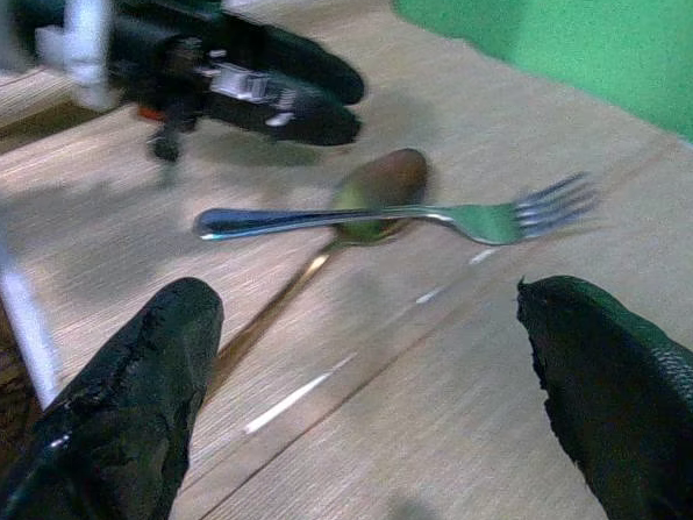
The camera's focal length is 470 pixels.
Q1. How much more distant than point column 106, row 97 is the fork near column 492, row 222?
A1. 1.6 inches

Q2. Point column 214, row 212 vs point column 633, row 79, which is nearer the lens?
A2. point column 214, row 212

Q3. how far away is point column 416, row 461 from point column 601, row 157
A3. 8.2 inches

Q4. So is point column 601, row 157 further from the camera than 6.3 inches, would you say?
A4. yes

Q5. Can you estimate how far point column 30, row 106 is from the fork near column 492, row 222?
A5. 10.8 inches

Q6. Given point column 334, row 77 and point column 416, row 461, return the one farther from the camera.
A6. point column 334, row 77

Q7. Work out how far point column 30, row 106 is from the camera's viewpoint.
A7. 10.9 inches

